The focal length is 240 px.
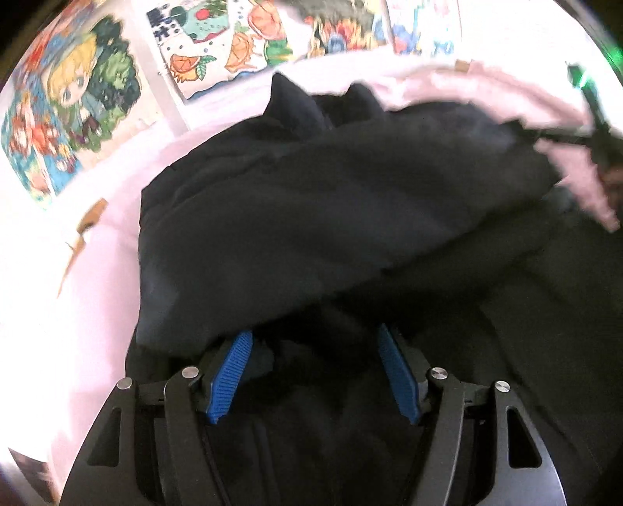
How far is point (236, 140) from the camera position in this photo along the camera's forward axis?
248mm

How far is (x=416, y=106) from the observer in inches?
11.20

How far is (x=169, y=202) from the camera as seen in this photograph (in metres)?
0.20

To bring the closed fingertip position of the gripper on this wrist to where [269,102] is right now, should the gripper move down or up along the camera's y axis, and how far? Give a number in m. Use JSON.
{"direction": "up", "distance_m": 0.244}

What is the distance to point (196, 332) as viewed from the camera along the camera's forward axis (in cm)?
9.5

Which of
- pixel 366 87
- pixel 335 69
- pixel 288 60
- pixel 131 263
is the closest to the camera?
pixel 131 263

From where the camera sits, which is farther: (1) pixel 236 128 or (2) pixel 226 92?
(2) pixel 226 92

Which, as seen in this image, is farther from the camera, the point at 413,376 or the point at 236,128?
the point at 236,128

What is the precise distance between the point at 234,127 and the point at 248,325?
0.27m

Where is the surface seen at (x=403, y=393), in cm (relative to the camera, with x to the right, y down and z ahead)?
(3.4, 4.8, 7.1)

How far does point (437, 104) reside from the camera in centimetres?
26.6

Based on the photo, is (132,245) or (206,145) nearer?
(132,245)

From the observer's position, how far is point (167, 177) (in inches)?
8.88

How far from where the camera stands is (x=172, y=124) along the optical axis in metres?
0.40

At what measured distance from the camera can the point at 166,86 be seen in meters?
0.33

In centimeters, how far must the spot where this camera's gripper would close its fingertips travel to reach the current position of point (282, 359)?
3.0

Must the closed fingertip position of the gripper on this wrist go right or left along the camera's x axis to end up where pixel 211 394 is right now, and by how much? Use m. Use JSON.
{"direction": "left", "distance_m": 0.032}

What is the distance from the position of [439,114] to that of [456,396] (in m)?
0.32

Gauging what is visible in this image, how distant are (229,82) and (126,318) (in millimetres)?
490

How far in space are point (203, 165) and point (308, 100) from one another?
0.16 m

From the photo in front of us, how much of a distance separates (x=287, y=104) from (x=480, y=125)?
25.4 cm

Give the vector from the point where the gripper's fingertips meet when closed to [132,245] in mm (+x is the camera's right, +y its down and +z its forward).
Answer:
(-191, -52, 72)

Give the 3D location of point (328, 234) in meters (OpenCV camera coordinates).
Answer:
(0.008, -0.011, 0.102)

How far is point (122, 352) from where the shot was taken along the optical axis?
131 mm

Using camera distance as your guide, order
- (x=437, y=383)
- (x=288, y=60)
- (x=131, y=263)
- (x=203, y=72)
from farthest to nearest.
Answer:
(x=288, y=60) > (x=203, y=72) > (x=131, y=263) > (x=437, y=383)

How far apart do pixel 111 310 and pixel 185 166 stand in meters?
0.17

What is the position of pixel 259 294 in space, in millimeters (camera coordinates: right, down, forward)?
(-22, 14, 99)
